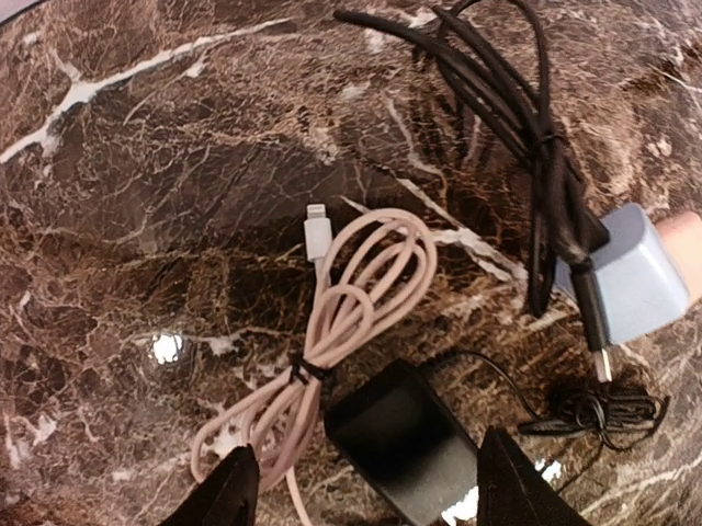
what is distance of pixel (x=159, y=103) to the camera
around 13.3 cm
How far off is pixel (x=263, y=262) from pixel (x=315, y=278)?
around 1.9 cm
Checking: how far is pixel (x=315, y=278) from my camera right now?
around 13.1 cm
